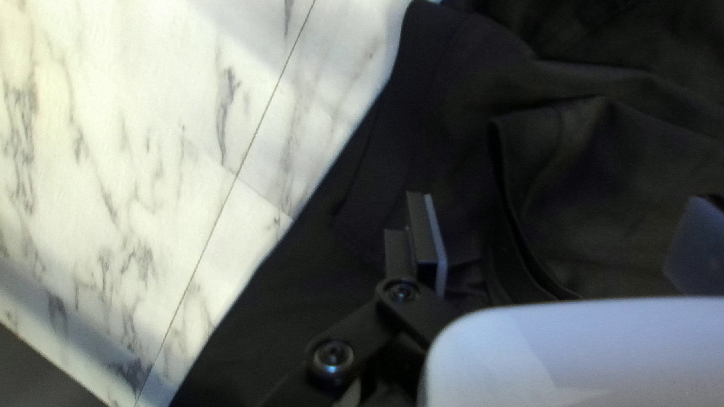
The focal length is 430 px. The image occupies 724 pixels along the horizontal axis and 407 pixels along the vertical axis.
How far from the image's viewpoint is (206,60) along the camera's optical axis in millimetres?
273

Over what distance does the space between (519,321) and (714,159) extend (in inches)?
6.41

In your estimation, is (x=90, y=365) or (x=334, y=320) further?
(x=90, y=365)

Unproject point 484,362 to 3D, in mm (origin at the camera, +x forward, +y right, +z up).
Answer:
(68, 19, -25)

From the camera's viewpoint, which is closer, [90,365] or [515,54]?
[515,54]

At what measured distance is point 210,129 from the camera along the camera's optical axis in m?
0.297

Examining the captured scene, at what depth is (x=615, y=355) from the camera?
6.7 centimetres

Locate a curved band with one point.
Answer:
(512,235)

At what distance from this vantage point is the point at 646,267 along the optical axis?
0.218 metres

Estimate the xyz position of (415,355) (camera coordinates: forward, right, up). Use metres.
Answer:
(0.104, 0.013, -0.037)

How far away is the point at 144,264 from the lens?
39.9 centimetres

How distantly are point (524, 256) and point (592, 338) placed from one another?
159 millimetres

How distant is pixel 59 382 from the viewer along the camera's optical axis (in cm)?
58.8

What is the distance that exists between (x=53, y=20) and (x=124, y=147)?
9.5cm

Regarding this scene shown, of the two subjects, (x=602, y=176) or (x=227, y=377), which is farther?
(x=227, y=377)

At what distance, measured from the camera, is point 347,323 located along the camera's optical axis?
101 millimetres

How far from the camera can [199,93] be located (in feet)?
0.943

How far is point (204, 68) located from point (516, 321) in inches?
10.26
